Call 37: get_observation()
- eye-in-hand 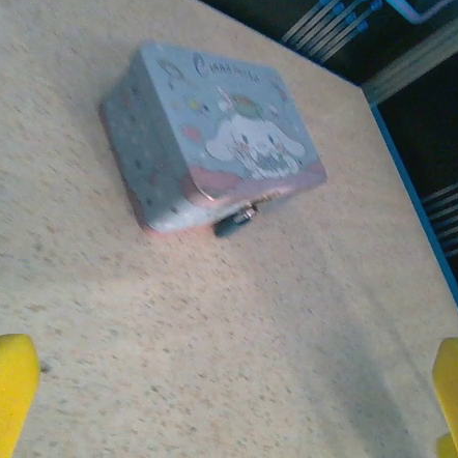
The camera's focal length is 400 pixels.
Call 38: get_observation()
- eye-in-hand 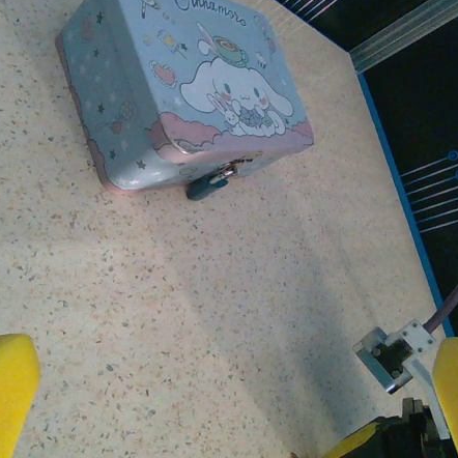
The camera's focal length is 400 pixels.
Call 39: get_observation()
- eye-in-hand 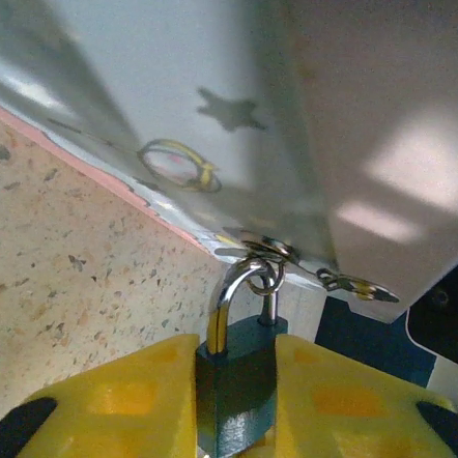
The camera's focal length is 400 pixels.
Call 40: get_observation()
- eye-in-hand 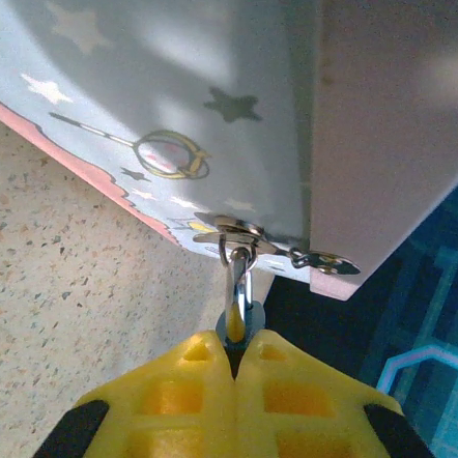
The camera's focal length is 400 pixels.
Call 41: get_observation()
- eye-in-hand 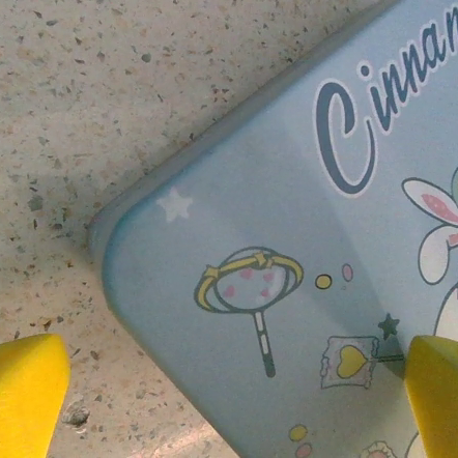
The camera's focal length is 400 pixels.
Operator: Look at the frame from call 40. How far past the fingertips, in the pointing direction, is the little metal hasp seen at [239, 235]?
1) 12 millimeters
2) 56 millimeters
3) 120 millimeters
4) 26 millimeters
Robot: 4
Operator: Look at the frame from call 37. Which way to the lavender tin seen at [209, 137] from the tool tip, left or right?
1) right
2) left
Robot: 2
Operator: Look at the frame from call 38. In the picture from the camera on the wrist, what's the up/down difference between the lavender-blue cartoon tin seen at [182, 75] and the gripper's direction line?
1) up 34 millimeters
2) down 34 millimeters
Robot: 1
